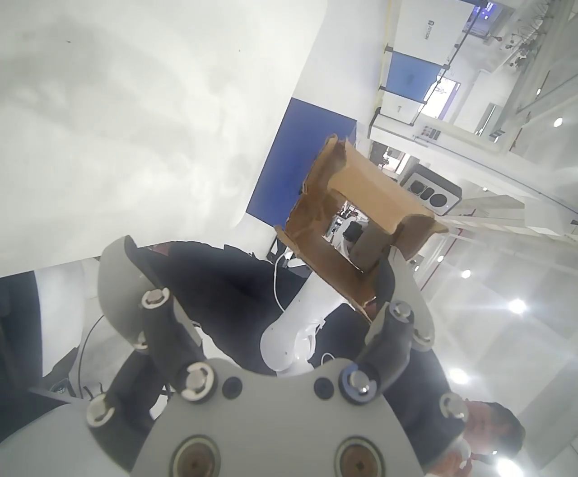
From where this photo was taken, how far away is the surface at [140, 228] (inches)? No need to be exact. The surface at [140, 228] sits about 13 inches away.
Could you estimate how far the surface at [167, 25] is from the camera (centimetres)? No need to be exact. Its depth is about 22 centimetres.
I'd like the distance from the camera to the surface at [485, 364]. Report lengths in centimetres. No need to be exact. Somewhere near 415 centimetres.
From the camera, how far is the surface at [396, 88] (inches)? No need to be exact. Maybe 168 inches.
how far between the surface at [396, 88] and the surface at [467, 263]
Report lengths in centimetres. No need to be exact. They're about 491 centimetres apart.
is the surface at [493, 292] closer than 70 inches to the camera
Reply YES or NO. NO
